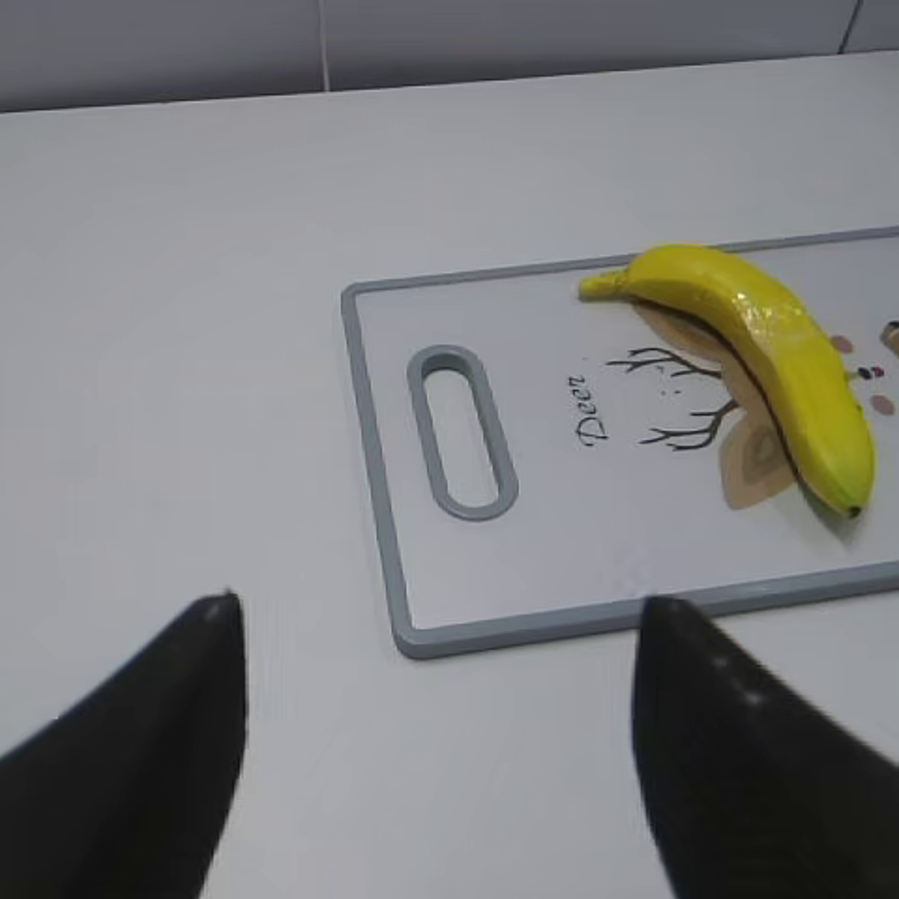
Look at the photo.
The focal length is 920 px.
The off-center distance of the board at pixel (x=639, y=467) from the gripper centerline is 10 centimeters right.
The forward distance from the fingertips along the gripper's pointing direction to the handle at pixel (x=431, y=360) is 36 centimeters.
The forward offset of the board from the gripper's fingertips along the gripper's pointing direction is 29 centimeters.
